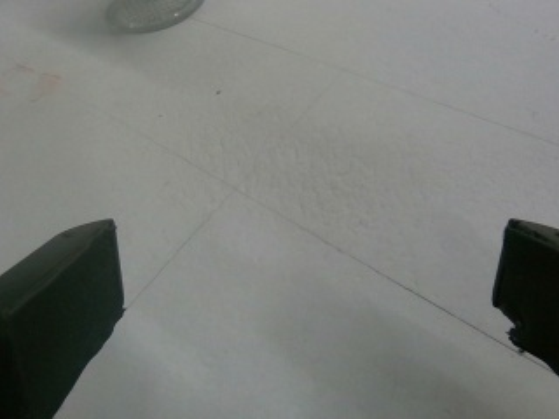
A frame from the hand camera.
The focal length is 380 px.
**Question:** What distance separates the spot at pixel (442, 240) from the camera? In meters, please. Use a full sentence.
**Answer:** The spot at pixel (442, 240) is at a depth of 0.150 meters.

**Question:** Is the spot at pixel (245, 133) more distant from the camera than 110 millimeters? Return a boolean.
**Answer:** True

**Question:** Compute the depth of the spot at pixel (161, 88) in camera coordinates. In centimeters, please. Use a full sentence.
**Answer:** In camera coordinates, the spot at pixel (161, 88) has a depth of 21.7 centimeters.

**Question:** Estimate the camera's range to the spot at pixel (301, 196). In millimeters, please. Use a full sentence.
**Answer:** Measured from the camera, the spot at pixel (301, 196) is 167 millimeters away.

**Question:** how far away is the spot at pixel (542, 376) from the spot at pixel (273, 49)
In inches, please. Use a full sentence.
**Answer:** The real-world distance between the spot at pixel (273, 49) and the spot at pixel (542, 376) is approximately 7.9 inches.

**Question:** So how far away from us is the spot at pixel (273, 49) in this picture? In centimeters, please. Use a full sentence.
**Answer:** The spot at pixel (273, 49) has a depth from the camera of 22.4 centimeters.

